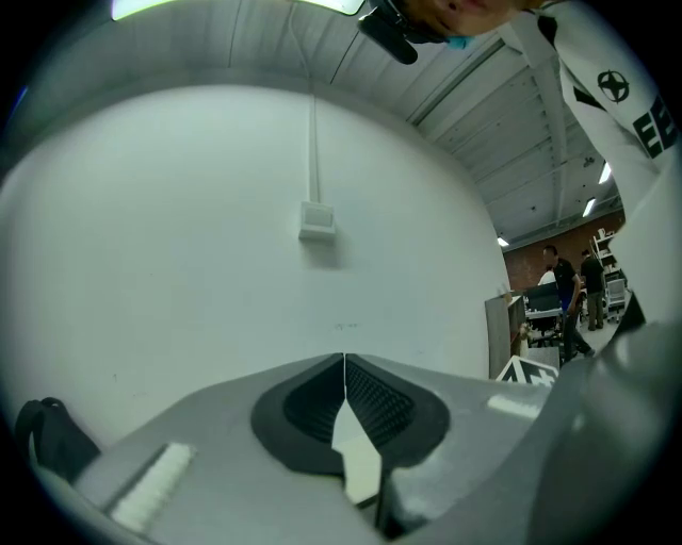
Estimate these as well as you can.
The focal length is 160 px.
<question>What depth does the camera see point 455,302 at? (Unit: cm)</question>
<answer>Its depth is about 61.6 centimeters.</answer>
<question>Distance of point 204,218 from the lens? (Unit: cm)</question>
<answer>Roughly 28.5 centimeters from the viewpoint.</answer>
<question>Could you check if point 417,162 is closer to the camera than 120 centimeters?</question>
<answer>Yep</answer>
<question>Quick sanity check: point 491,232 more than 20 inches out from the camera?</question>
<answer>Yep</answer>
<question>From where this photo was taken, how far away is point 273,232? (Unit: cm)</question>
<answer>Close to 35.1 centimeters.</answer>
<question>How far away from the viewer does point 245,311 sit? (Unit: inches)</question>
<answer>Estimated at 11.4 inches.</answer>
